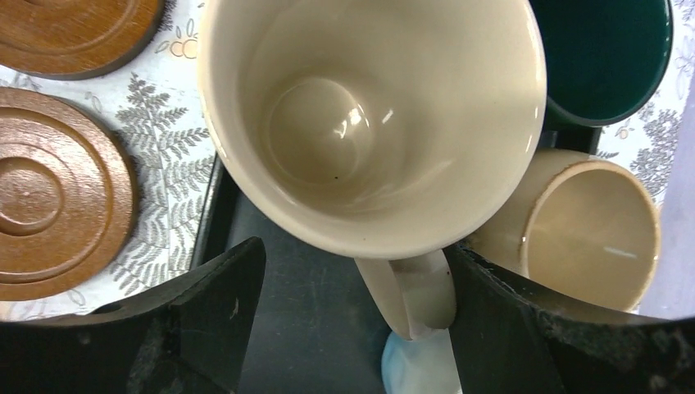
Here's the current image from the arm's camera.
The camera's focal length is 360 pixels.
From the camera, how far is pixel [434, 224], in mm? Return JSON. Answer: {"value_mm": 100}
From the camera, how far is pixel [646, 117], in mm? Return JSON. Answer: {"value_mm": 283}
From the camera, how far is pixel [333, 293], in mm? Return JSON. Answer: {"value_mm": 234}
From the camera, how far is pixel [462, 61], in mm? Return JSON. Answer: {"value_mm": 118}
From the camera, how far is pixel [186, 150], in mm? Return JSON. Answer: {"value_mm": 208}
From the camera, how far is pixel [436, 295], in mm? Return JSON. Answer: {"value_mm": 112}
